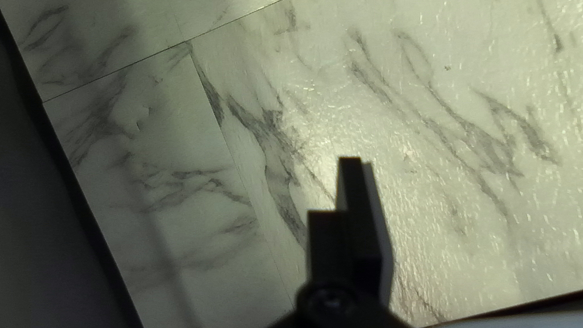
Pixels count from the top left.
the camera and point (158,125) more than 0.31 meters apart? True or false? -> true
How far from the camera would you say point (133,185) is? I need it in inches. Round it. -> Point (133,185) sits about 23 inches away.
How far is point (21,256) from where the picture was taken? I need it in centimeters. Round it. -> Roughly 52 centimeters.
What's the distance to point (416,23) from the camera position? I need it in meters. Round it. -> Roughly 0.49 meters from the viewpoint.
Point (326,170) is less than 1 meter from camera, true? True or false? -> true
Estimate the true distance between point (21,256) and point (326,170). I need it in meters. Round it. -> I'd say 0.27 meters.
